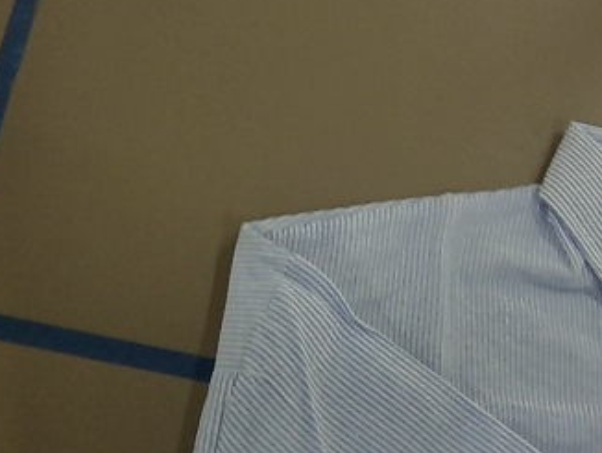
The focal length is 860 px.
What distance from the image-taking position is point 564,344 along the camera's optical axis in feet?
1.211

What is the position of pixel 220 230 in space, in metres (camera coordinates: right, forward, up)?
(-0.033, 0.360, -0.002)

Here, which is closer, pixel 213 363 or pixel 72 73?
pixel 213 363

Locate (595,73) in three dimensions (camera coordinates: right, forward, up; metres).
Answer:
(0.142, 0.410, 0.074)

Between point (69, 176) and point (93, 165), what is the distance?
11 millimetres

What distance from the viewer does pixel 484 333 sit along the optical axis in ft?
1.201

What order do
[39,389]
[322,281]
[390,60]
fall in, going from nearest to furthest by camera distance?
[39,389], [322,281], [390,60]

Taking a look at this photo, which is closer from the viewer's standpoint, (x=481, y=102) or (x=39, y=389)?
(x=39, y=389)

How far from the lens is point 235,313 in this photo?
1.140 feet

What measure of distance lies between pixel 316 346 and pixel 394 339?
0.114 ft

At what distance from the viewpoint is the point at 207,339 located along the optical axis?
346 mm

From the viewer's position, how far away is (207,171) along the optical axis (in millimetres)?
366

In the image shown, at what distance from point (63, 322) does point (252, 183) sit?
9.5 cm

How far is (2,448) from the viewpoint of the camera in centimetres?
32.4

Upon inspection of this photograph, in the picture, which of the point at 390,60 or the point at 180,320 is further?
the point at 390,60

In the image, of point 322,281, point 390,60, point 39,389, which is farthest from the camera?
point 390,60

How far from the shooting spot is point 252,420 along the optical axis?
335 mm

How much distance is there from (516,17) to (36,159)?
23.1 cm

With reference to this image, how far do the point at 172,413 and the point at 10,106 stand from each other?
0.144 meters

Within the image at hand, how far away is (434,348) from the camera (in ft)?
1.185

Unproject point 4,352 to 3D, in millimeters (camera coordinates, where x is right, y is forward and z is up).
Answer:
(-114, 334, -48)

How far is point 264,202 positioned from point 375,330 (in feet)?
0.234

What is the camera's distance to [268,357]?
13.50 inches
